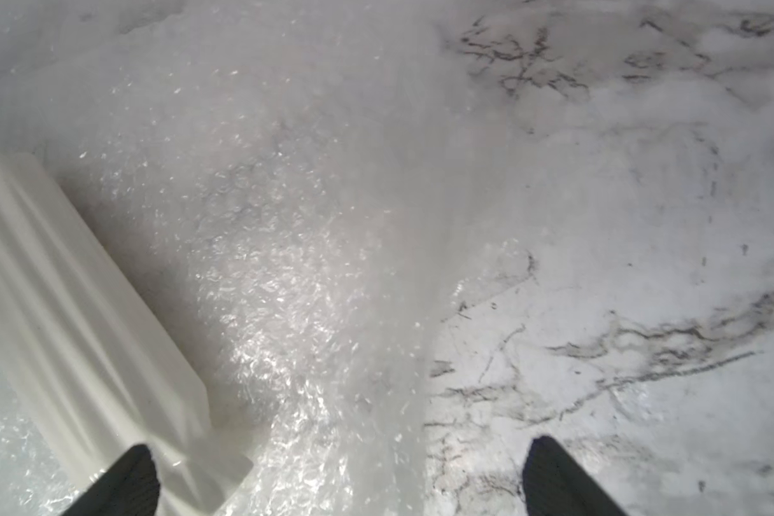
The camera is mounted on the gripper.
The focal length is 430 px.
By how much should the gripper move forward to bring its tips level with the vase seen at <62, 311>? 0.093 m.
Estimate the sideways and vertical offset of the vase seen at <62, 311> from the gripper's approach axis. 0.119 m to the left, 0.027 m down.
